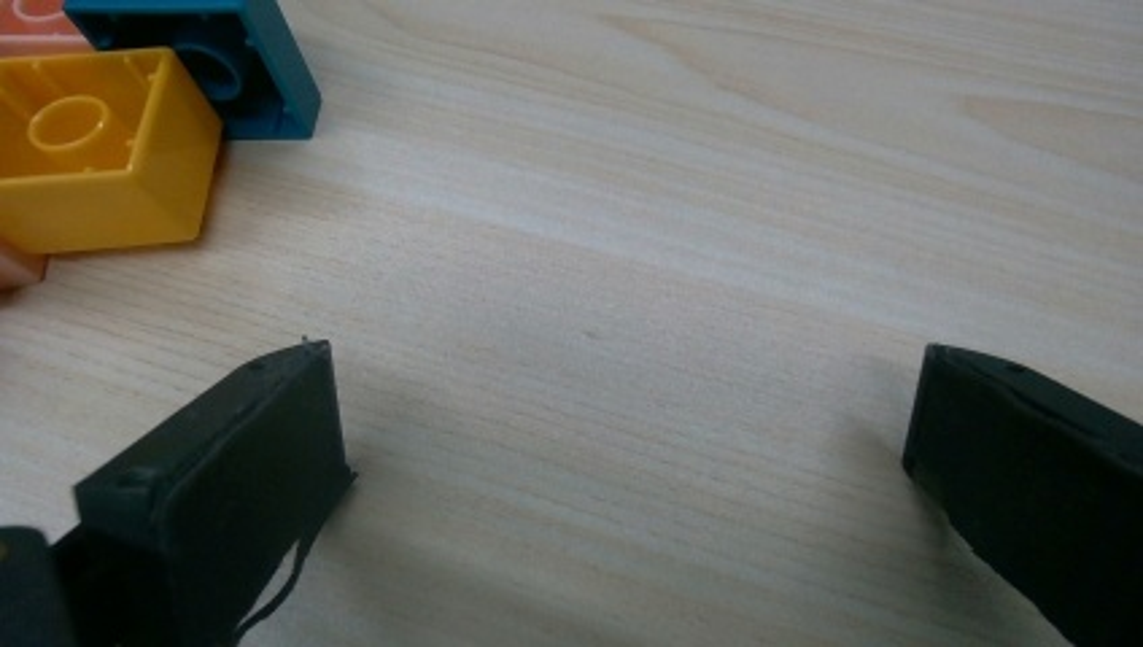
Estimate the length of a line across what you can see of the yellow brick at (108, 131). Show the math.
Real size ≈ 3.6 cm
Edge pixels: (104, 51), (115, 248)
Size in the image = √((115 - 104)² + (248 - 51)²) = 197 px
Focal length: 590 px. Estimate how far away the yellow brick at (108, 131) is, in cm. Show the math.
Depth = focal length × real size / size in the image = 590 × 3.6 / 197 = 10.8 cm
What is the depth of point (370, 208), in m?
0.120
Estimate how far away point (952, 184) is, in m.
0.123
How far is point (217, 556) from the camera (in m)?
0.056
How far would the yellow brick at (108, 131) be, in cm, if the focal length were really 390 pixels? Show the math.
Depth = focal length × real size / size in the image = 390 × 3.6 / 197 = 7.1 cm
